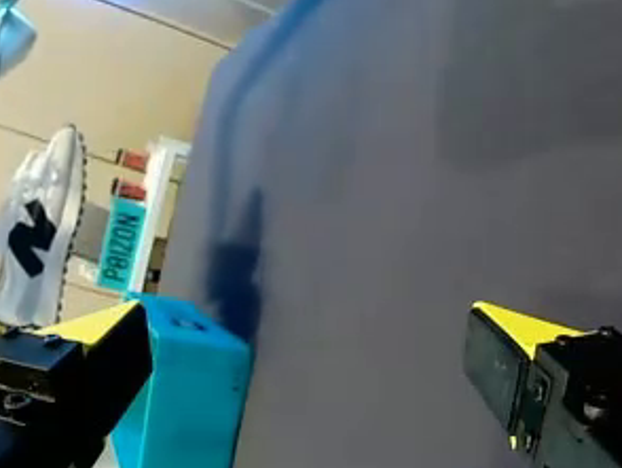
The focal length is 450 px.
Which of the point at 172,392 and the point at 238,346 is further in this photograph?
the point at 238,346

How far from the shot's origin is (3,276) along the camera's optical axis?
0.477 meters

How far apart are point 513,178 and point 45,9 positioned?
2.433 metres

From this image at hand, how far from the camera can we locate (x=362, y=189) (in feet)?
1.609

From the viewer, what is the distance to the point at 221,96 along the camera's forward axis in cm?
109.7

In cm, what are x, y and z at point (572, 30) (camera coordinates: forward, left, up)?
(28.0, -20.7, 14.8)

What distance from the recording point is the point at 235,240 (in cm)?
77.9

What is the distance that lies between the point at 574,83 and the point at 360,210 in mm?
265

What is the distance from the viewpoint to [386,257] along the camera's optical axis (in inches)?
17.20

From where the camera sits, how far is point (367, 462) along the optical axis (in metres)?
0.392

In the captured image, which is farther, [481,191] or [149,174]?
[149,174]

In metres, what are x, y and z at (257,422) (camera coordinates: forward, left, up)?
(0.584, 0.073, -0.266)

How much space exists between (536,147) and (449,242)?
109mm

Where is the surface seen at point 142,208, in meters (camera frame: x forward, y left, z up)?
(1.875, 0.738, 0.091)

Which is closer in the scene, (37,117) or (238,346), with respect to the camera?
(238,346)

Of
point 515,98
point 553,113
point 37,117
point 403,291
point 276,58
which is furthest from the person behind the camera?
point 37,117

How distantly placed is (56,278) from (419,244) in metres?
0.445

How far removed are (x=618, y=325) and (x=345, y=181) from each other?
0.354m

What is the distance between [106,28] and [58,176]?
195.4 cm

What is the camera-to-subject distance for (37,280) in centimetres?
50.0

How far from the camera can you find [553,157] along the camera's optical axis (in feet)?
0.955

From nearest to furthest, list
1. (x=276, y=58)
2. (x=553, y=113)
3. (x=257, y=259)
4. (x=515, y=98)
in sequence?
(x=553, y=113) < (x=515, y=98) < (x=257, y=259) < (x=276, y=58)

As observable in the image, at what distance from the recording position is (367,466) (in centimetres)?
39.0
